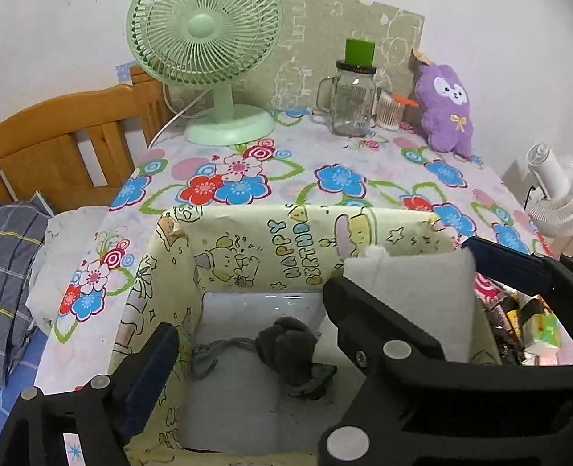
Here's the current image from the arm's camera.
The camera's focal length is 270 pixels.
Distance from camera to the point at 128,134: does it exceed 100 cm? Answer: No.
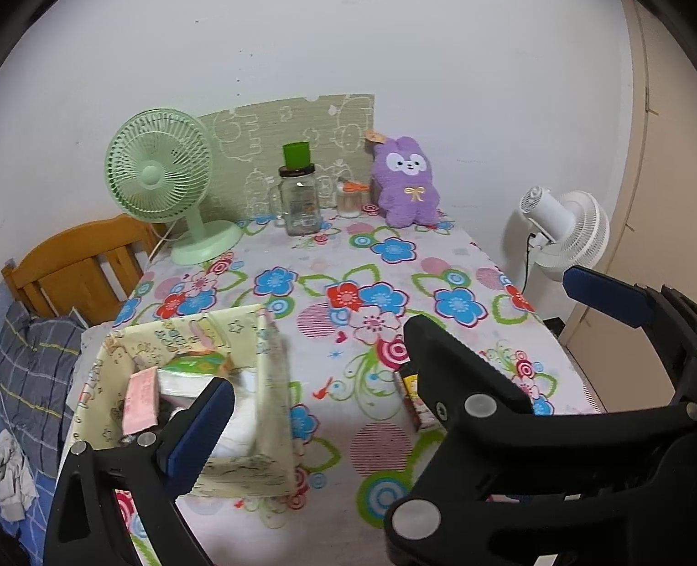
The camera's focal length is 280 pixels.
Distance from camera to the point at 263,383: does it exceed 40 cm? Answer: No.
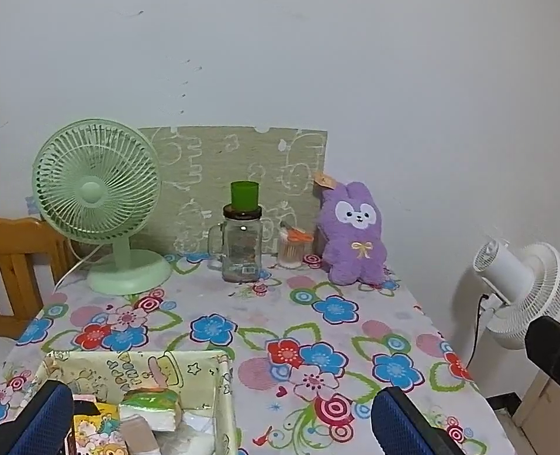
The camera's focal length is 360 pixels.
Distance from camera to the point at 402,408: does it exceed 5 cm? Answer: Yes.
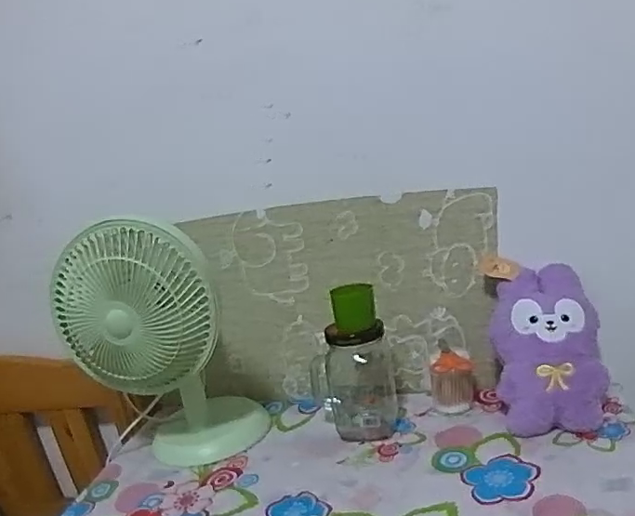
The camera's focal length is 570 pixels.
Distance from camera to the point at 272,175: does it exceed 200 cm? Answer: No.
